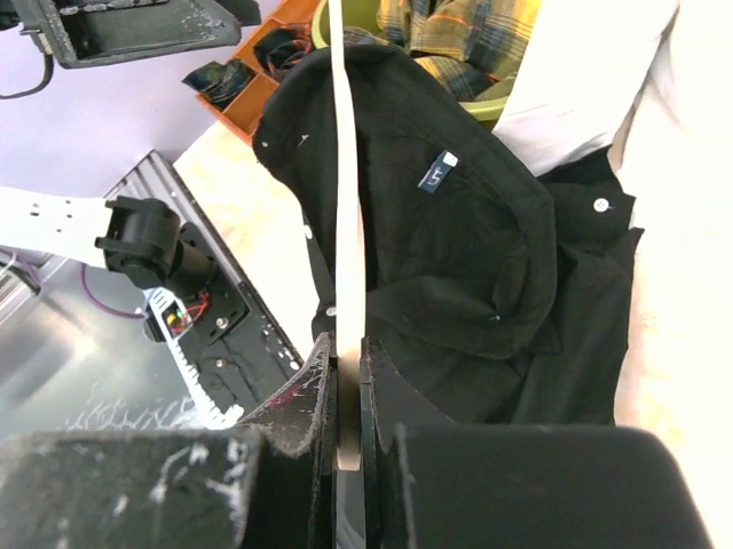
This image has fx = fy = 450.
Operator: Identify the one closer to the camera: pixel column 560, row 48 or pixel column 88, row 241.
Robot: pixel column 560, row 48
Operator: what is distance of pixel column 236, row 271 to the camera
Measure in inches. Just the number.
Robot: 23.2
Operator: Is pixel column 348, row 347 more than 6 inches from where the picture was taken?
Robot: no
Operator: How far back from the lens is pixel column 690, row 305? Measure in inches. Just the number.
Robot: 14.6
Operator: From the camera, how far is pixel column 402, row 166? Measure in inches. Just the number.
Robot: 14.6
Operator: Give me the depth of pixel column 418, row 225. Measure in inches. Just the number.
Robot: 15.5
Operator: Let me check the distance from pixel column 418, row 225 to pixel column 88, row 241. Measure in inches. Just the number.
Robot: 13.2
